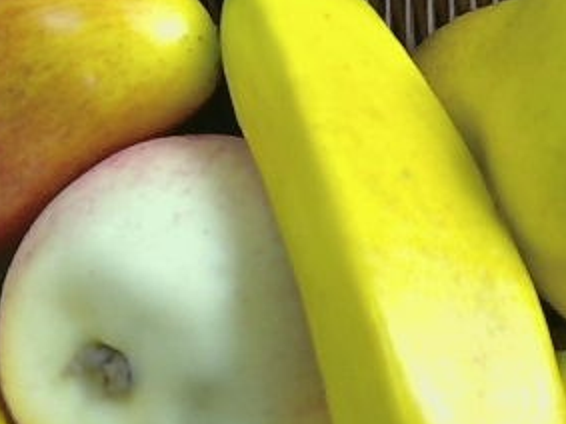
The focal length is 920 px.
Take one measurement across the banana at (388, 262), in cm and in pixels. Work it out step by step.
True size ≈ 3.8 cm
Opposite edges: (298, 282), (509, 236)
Apparent size = √((509 − 298)² + (282 − 236)²) = 216 px
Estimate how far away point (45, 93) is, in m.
0.207
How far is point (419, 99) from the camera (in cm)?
17.8
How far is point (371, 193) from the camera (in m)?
0.160
